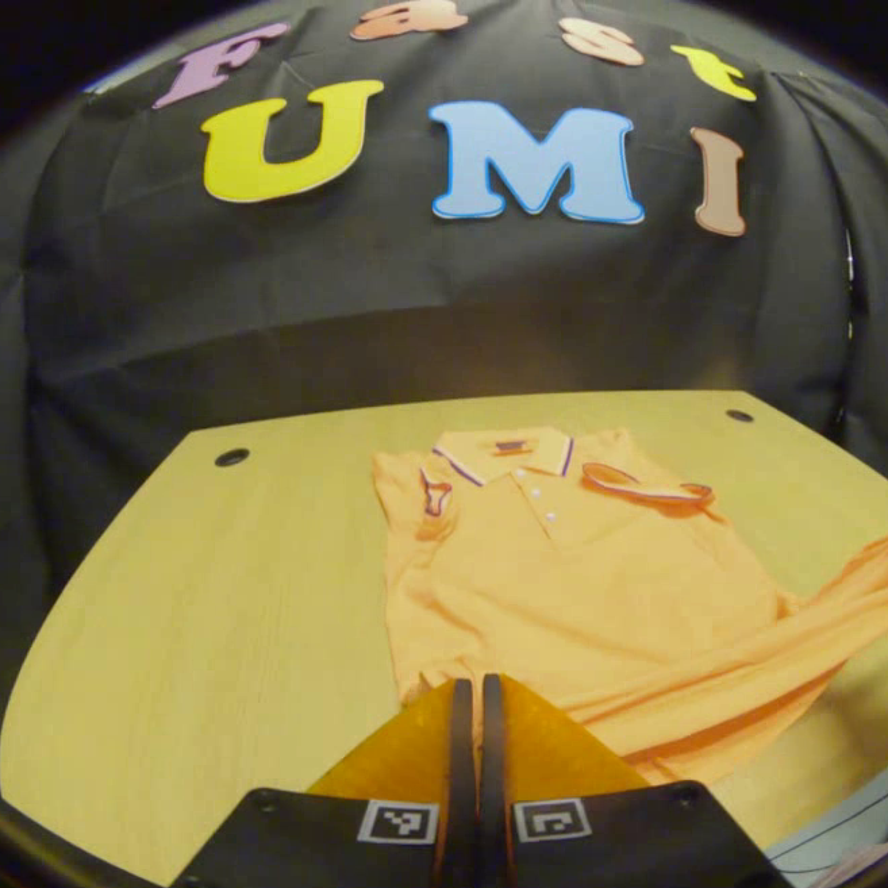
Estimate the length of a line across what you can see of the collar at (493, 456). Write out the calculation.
Physical size: about 15.9 cm
Opposite edges: (445, 459), (571, 452)
Apparent size = sqrt((571 - 445)^2 + (459 - 452)^2) = 126 px
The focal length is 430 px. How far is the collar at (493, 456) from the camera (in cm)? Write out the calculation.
Distance from the camera = focal length * physical size / apparent size = 430 * 15.9 / 126 = 54.3 cm
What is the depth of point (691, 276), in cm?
65.2
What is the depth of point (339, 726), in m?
0.234
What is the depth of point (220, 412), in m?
0.737
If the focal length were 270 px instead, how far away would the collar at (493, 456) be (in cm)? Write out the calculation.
Distance from the camera = focal length * physical size / apparent size = 270 * 15.9 / 126 = 34.1 cm
